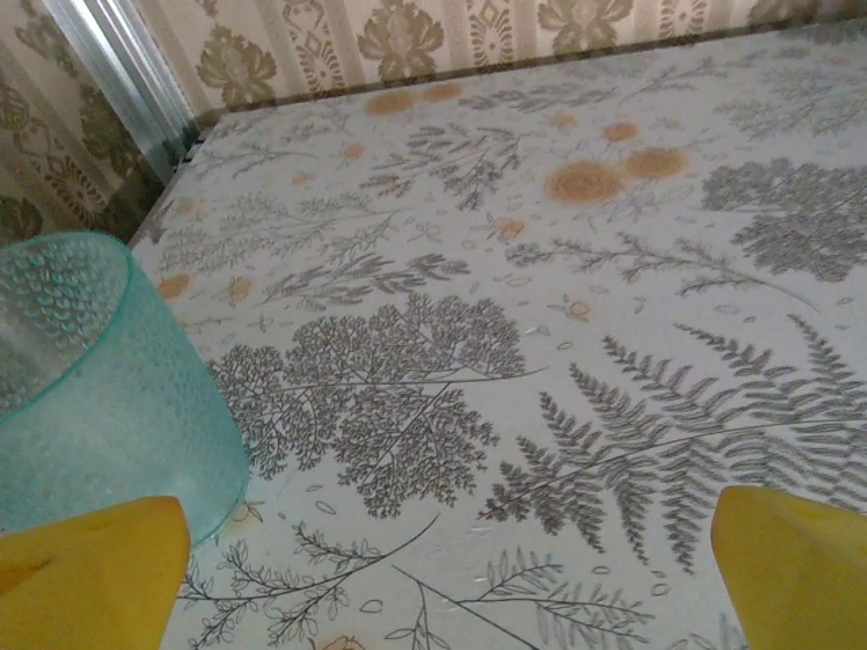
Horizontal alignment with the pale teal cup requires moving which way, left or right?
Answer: left
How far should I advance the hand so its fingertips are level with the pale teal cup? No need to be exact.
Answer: 4 centimetres
